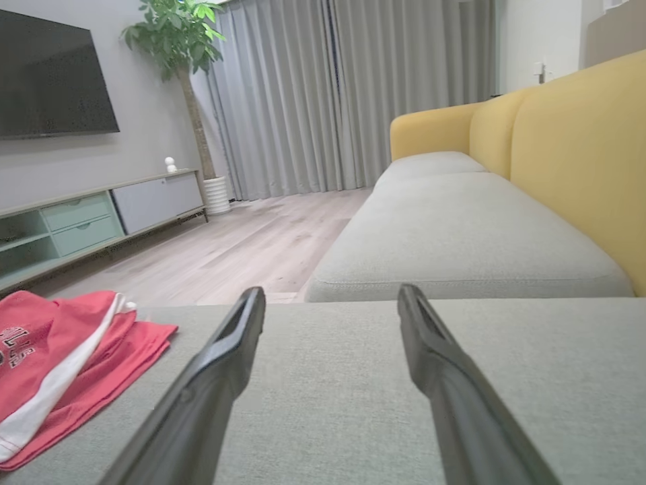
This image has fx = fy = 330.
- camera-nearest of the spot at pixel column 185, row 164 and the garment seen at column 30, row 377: garment seen at column 30, row 377
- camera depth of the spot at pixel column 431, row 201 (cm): 96.4
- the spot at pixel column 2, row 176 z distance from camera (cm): 192.1
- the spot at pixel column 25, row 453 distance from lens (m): 0.254
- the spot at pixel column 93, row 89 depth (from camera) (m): 2.435
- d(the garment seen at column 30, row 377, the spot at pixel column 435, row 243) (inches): 24.5
